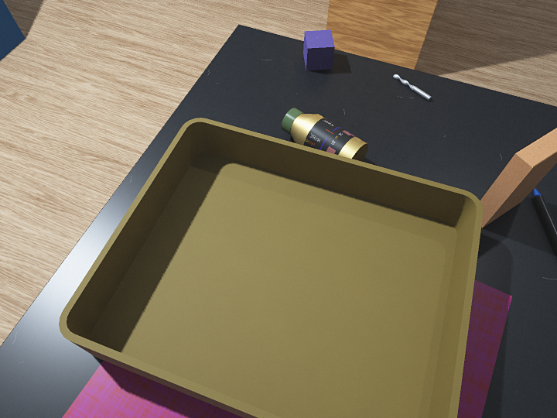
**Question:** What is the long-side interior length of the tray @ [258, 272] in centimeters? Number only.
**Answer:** 30.4

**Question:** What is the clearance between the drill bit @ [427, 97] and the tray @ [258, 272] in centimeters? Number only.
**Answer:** 17.4

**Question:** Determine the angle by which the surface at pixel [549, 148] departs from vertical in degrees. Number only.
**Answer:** 90

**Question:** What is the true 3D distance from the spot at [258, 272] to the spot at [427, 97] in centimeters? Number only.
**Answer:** 32.6

